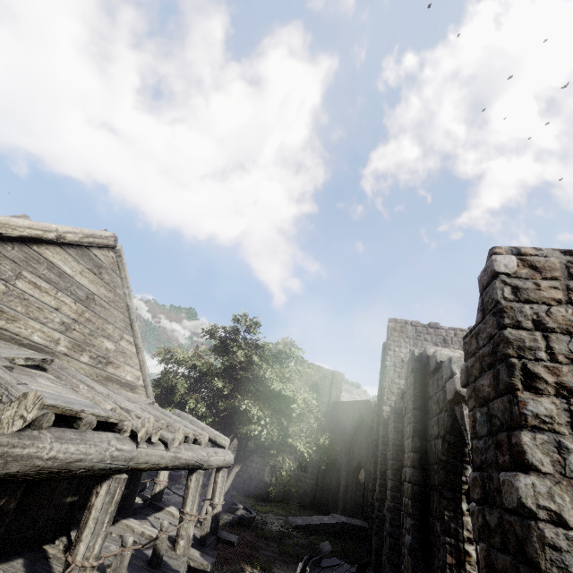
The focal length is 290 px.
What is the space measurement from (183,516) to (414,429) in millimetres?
6462

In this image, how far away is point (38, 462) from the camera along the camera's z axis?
3.27m

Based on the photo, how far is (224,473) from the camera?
1002 centimetres

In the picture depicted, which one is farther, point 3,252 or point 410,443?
point 410,443

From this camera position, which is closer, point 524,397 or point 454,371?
point 524,397

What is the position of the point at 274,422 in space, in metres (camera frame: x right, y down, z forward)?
(-0.69, 7.73, 16.33)

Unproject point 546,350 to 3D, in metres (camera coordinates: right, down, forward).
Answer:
(2.62, 0.64, 2.88)

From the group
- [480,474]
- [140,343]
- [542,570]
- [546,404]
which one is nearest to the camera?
[542,570]

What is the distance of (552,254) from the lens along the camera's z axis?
3408 millimetres

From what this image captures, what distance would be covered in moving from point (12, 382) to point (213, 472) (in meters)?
16.0

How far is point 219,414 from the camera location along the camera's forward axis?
1547cm

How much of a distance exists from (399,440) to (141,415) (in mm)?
9983

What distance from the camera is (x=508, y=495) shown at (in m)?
2.53

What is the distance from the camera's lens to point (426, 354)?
7.66 metres

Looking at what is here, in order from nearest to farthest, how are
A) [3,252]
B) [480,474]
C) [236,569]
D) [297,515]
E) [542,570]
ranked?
[542,570], [480,474], [3,252], [236,569], [297,515]

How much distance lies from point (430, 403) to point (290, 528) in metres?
17.8

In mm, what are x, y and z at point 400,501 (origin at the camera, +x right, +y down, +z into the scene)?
(3984, 7516, 10000)

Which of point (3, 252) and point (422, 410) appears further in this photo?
point (422, 410)

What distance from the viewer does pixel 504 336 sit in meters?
3.06

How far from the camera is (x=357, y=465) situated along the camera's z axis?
25.2 m

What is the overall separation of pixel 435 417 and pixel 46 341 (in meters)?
8.48

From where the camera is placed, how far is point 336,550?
52.1ft

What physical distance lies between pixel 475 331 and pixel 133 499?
32.9 ft
